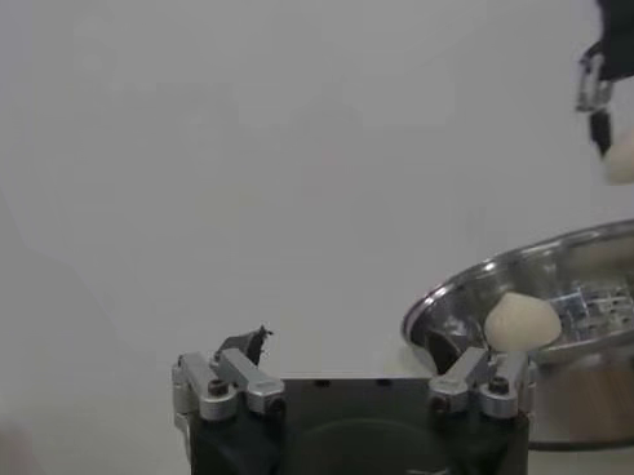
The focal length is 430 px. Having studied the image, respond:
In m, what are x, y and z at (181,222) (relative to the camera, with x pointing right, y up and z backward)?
(-0.206, 0.022, -0.649)

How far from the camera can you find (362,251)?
677mm

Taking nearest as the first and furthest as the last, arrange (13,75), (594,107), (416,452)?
(416,452), (594,107), (13,75)

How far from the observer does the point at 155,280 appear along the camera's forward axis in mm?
652

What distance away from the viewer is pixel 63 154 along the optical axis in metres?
0.626

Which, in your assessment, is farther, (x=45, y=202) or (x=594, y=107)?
(x=45, y=202)

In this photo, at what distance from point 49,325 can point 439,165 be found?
0.650 m

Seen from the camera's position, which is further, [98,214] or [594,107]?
[98,214]

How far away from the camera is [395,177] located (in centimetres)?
67.4

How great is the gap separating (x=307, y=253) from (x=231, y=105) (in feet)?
0.831

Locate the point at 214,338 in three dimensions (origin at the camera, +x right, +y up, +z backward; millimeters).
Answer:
(-160, -159, -667)

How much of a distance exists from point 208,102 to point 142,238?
0.744 feet

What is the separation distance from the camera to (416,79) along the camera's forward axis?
26.18 inches

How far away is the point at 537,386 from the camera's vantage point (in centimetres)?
27.0

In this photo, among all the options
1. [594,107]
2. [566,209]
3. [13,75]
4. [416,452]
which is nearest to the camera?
[416,452]

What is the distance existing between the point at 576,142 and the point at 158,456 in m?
0.853

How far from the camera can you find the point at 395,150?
671 mm

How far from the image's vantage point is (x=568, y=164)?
2.298ft

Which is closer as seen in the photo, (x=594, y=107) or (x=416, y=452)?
(x=416, y=452)

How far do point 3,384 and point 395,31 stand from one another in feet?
2.635

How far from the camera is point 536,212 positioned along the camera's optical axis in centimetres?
70.0

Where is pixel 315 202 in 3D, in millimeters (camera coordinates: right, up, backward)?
(-2, 55, -664)

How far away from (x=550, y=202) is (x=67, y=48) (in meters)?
0.787
